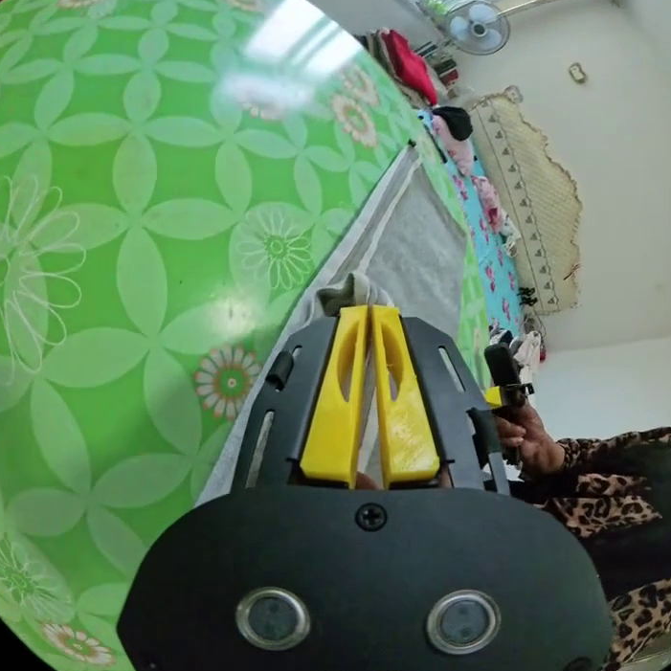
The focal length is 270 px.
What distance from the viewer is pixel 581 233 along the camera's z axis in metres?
2.011

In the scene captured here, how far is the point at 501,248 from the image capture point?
2319 mm

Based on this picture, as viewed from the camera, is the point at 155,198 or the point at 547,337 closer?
the point at 155,198

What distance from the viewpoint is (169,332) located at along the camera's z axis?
19.5 centimetres

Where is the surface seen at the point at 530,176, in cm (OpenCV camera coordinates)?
(207.9, -168.5, 205.3)

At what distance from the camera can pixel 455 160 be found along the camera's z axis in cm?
172.9

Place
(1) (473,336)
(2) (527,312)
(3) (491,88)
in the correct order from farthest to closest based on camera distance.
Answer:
(2) (527,312)
(3) (491,88)
(1) (473,336)

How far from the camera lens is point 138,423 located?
17.2 cm

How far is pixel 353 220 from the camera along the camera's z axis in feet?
1.139

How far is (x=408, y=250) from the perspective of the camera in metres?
0.419

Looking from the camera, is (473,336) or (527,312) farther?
(527,312)

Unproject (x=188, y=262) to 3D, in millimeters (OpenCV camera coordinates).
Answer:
(-128, -59, 207)

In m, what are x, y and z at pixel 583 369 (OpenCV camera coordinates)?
(2.851, 0.475, 2.259)

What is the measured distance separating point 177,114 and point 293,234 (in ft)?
0.614

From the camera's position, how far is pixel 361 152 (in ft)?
1.221

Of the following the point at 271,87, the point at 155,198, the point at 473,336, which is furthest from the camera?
the point at 473,336

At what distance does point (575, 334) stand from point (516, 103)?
2.913m

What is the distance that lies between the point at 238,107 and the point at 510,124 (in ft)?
10.592

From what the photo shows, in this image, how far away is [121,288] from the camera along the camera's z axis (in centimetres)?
16.9

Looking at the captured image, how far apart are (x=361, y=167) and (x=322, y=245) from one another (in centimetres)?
17.8

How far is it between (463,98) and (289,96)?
128.46 inches

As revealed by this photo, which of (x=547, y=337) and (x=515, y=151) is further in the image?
(x=547, y=337)

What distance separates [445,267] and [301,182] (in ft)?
1.158
